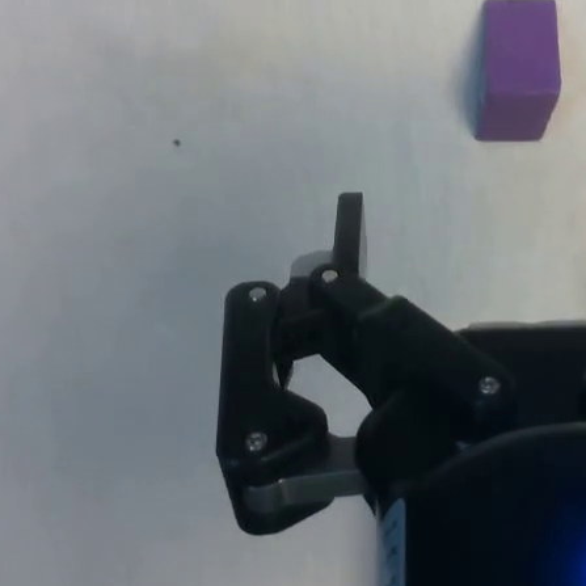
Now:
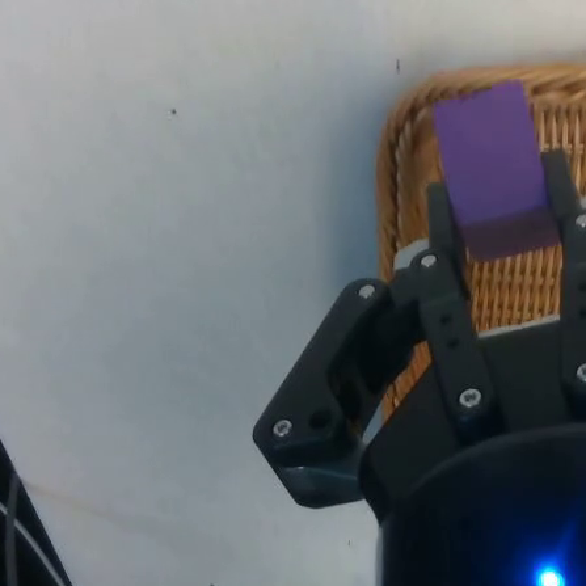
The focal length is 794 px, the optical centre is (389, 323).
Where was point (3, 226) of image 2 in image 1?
[65, 538]
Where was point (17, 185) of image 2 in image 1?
[87, 508]
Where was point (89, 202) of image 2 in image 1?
[151, 522]
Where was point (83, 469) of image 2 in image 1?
out of view
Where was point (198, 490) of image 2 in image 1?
out of view
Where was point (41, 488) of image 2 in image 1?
out of view
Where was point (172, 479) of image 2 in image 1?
out of view
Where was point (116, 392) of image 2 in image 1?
out of view
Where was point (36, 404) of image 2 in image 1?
out of view
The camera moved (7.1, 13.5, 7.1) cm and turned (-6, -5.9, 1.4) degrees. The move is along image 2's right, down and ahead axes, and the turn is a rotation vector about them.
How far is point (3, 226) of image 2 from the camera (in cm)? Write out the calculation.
In image 1: (65, 538)
Lens distortion: small
Corrected for the turn = (65, 538) rotated by (6, 5.9, -1.4) degrees = (167, 451)
Shift in y = 451 - 226 = 225 px
Pixels from centre = 451 - 323 = 128 px
Depth = (focal length · move down - pixels from centre · move ahead) / shift = (794 · 13.5 - 128 · 7.1) / 225 = (10719 - 908.8) / 225 = 9810.2 / 225 = 43.6 cm
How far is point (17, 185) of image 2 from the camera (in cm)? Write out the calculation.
In image 1: (87, 508)
Lens distortion: small
Corrected for the turn = (87, 508) rotated by (6, 5.9, -1.4) degrees = (185, 424)
Shift in y = 424 - 185 = 239 px
Pixels from centre = 424 - 323 = 101 px
Depth = (focal length · move down - pixels from centre · move ahead) / shift = (794 · 13.5 - 101 · 7.1) / 239 = (10719 - 717.1) / 239 = 10001.9 / 239 = 41.8 cm
